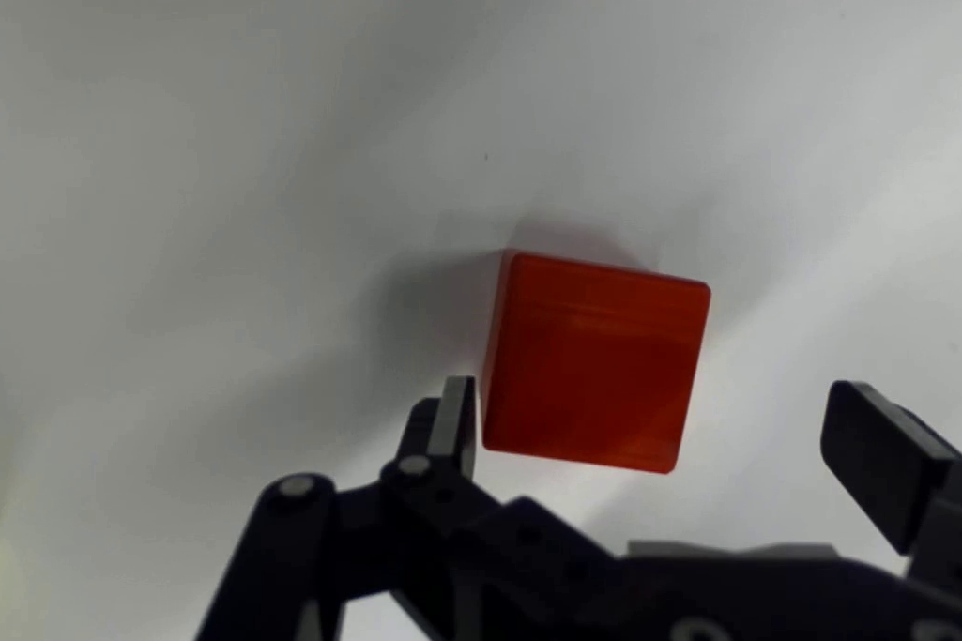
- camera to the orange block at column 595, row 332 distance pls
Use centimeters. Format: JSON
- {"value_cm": 17.6}
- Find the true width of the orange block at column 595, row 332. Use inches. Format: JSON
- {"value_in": 2.1}
